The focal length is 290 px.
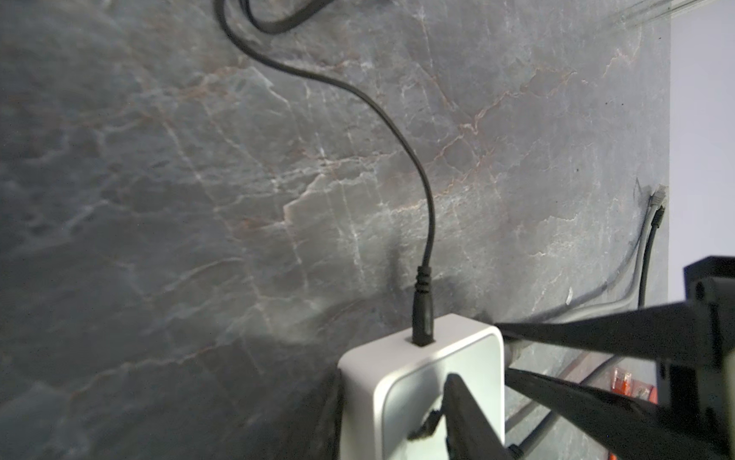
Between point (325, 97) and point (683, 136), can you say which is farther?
point (683, 136)

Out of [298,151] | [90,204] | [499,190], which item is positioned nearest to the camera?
[90,204]

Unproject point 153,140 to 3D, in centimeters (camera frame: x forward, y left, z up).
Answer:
(7.3, 5.1, 2.0)

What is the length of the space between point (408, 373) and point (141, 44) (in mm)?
107

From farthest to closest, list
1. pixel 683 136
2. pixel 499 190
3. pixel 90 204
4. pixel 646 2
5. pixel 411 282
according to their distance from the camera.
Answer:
pixel 683 136 > pixel 646 2 > pixel 499 190 > pixel 411 282 > pixel 90 204

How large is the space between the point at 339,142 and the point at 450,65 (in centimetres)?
7.3

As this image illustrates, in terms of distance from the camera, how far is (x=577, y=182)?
8.73 inches

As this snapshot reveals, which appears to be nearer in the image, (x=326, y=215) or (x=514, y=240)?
(x=326, y=215)

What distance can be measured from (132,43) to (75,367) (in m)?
0.068

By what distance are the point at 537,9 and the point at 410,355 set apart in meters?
0.215

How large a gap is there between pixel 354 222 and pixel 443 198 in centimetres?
4.9

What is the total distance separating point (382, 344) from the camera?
10.5cm

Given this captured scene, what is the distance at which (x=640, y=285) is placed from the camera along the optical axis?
348 mm

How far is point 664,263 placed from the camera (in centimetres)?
46.1

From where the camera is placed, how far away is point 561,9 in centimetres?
19.9

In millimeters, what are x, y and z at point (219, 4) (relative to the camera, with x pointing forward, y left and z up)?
(79, 39, 56)

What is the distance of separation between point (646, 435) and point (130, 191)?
0.586ft

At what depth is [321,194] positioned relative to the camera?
9.7 cm

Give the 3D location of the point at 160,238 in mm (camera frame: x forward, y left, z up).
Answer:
(74, 50, -2)

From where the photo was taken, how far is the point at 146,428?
73 millimetres

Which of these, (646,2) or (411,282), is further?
(646,2)

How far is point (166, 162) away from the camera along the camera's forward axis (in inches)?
2.91

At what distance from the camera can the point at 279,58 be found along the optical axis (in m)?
0.089
